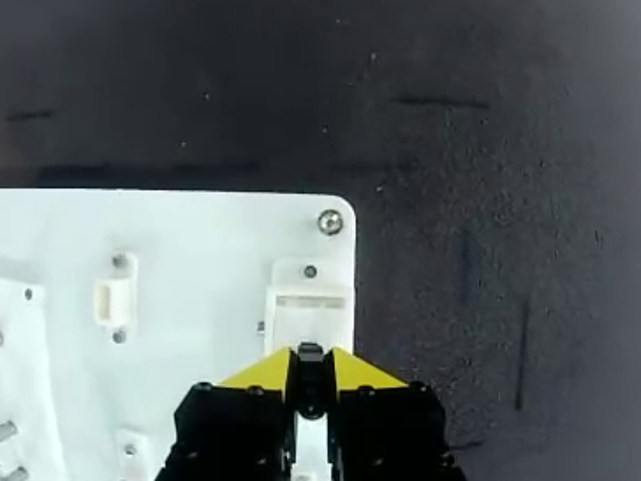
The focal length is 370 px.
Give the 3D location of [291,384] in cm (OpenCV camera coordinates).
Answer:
(-0.8, 3.9, 9.6)

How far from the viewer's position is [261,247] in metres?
0.140

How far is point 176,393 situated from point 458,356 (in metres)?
0.120

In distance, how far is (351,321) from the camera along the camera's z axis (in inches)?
4.72

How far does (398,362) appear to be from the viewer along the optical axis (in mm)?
149

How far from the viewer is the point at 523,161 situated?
154mm

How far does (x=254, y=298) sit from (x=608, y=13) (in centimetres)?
28.5

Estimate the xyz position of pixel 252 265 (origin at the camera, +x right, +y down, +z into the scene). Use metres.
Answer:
(-0.026, 0.009, 0.140)

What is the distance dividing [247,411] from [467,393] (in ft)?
0.368

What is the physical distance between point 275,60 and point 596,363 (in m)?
0.223

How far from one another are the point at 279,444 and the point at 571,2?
0.892 feet

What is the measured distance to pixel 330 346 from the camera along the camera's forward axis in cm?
11.7

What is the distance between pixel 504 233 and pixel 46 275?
20.8cm

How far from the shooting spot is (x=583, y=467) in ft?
0.489

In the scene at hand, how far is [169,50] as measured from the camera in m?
0.151

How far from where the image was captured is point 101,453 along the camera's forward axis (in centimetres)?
13.3

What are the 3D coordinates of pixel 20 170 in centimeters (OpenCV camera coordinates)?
(-15.8, -3.4, 14.6)

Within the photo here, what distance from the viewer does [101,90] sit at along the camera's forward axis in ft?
0.490
